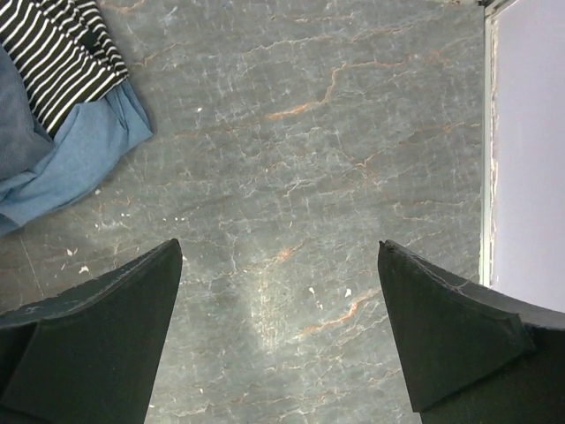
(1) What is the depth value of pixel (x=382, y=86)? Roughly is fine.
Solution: 44cm.
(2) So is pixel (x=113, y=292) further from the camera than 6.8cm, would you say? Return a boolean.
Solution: True
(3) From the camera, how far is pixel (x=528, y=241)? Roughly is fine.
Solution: 42cm.
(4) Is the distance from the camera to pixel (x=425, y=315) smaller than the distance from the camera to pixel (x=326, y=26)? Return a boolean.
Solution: True
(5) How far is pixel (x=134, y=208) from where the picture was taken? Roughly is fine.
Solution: 40cm.
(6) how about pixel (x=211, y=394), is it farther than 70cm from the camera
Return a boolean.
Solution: False
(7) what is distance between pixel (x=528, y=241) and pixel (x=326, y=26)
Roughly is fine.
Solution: 37cm.
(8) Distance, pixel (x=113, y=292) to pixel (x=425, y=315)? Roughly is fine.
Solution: 9cm.
